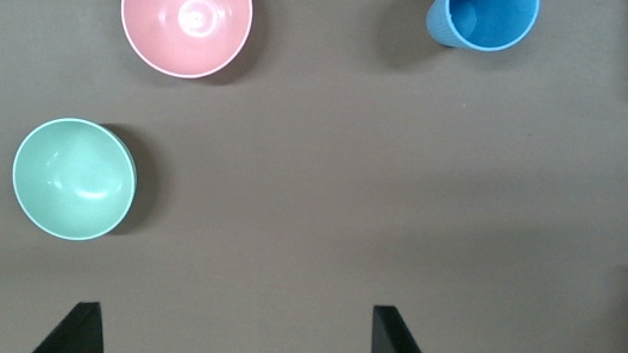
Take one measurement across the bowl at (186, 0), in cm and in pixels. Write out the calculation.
Actual span ≈ 13.5 cm
Edges: (121, 10), (251, 10)
Apparent span = 251 − 121 = 130 px
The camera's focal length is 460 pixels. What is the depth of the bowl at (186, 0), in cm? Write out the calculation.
Depth = focal length × actual span ÷ apparent span = 460 × 13.5 ÷ 130 = 47.8 cm
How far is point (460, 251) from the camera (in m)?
0.545
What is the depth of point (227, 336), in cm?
57.2
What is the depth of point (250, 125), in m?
0.536
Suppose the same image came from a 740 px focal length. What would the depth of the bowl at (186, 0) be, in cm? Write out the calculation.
Depth = focal length × actual span ÷ apparent span = 740 × 13.5 ÷ 130 = 76.8 cm
